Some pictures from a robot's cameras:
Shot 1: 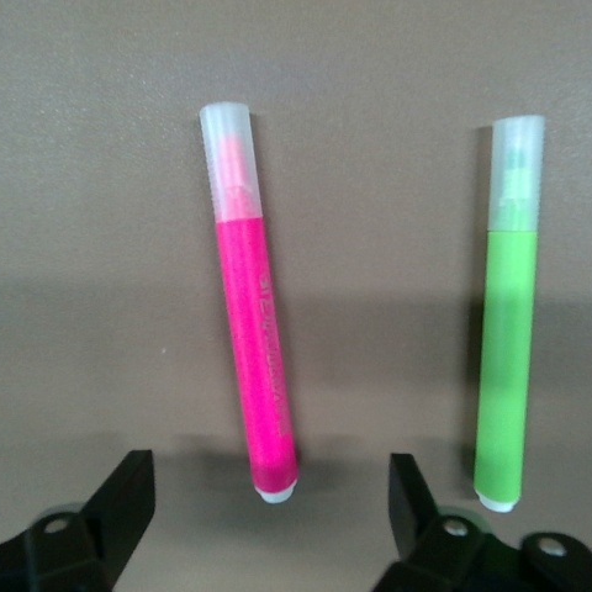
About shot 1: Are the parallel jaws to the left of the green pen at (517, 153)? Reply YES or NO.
YES

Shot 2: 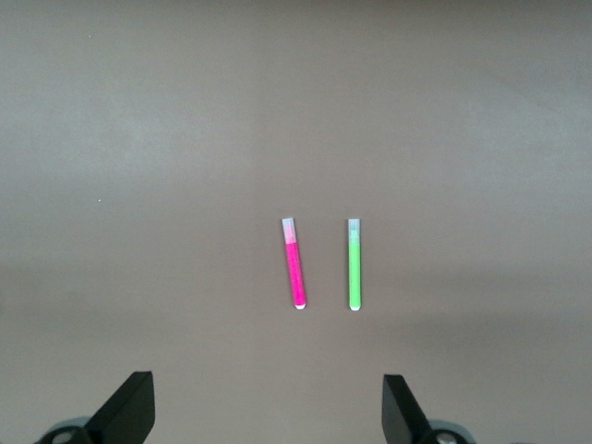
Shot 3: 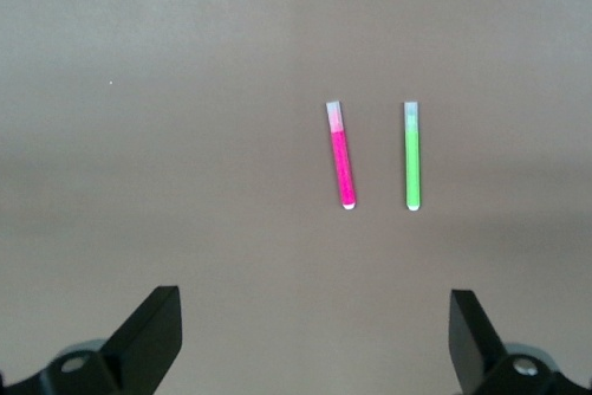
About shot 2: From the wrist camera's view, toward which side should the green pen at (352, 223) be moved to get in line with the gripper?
left

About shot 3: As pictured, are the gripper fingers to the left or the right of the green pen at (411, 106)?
left

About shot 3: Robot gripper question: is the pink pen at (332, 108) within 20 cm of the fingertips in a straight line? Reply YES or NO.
NO

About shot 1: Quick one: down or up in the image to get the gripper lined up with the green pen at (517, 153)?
up

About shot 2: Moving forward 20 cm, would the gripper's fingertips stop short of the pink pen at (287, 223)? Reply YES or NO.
YES

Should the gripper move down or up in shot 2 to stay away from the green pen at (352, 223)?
down

